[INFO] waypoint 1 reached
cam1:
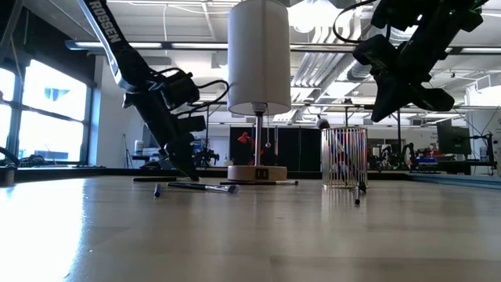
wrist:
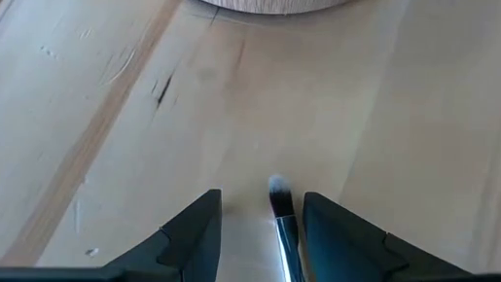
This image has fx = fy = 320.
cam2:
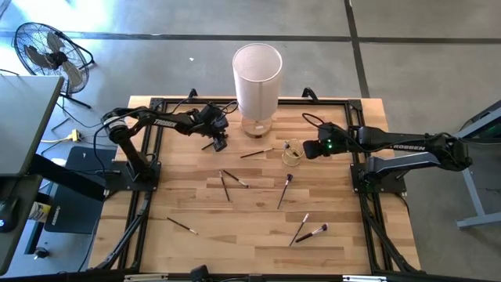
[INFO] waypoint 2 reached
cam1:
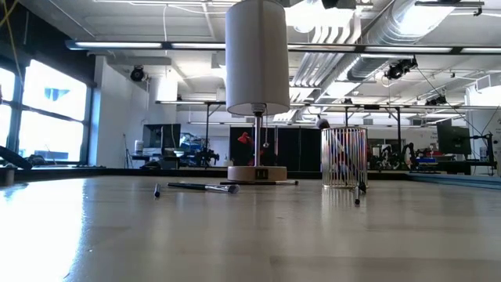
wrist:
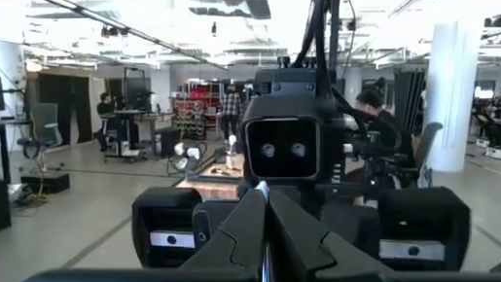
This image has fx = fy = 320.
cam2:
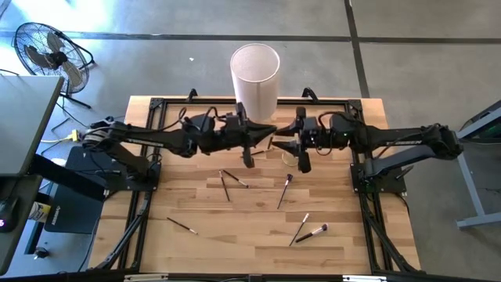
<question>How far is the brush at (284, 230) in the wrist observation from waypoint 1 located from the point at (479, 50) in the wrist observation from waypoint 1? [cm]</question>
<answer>10.7 cm</answer>
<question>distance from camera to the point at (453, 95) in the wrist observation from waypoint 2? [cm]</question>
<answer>425.4 cm</answer>
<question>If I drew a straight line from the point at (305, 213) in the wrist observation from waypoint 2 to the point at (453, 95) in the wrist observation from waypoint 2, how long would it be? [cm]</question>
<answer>499.3 cm</answer>
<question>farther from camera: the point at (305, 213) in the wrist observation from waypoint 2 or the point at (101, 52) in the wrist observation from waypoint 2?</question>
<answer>the point at (101, 52) in the wrist observation from waypoint 2</answer>
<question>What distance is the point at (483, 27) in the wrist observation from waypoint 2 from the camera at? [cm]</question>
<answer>418.1 cm</answer>
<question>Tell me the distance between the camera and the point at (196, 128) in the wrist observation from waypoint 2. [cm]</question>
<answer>521.5 cm</answer>
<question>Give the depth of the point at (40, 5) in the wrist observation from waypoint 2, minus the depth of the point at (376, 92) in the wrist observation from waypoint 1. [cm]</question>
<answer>433.3 cm</answer>
